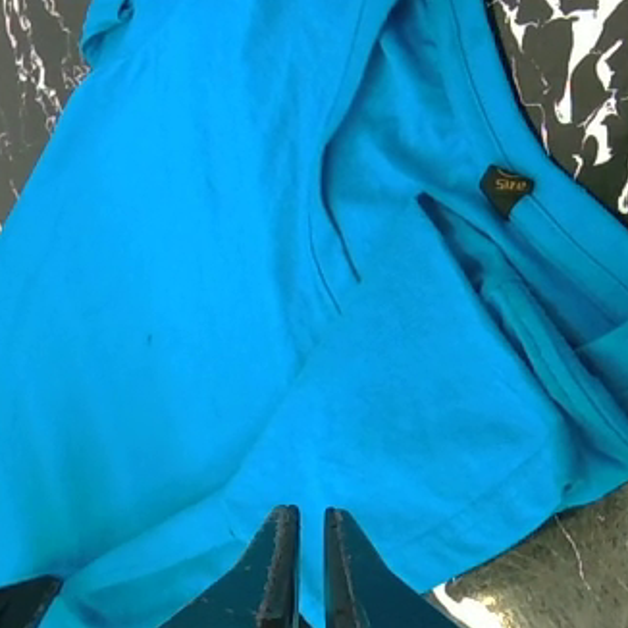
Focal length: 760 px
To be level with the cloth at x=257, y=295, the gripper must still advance 20 cm.
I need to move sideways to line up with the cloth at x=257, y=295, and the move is 3 cm left.
